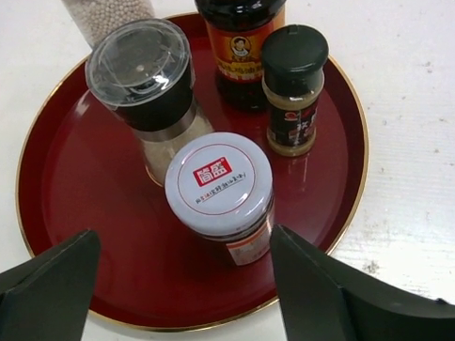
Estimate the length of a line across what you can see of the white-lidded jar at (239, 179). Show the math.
Physical span: about 5.9 cm
Opposite edges: (198, 233), (262, 151)
Span in the image = sqrt((262 - 198)^2 + (233 - 151)^2) = 104 px
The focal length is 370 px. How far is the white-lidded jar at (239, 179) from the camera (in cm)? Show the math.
Distance from the camera = focal length * physical span / span in the image = 370 * 5.9 / 104 = 21.0 cm
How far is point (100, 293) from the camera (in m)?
0.298
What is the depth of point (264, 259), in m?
0.280
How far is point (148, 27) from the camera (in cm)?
21.8
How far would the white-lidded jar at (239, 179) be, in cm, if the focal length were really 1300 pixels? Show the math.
Distance from the camera = focal length * physical span / span in the image = 1300 * 5.9 / 104 = 73.8 cm
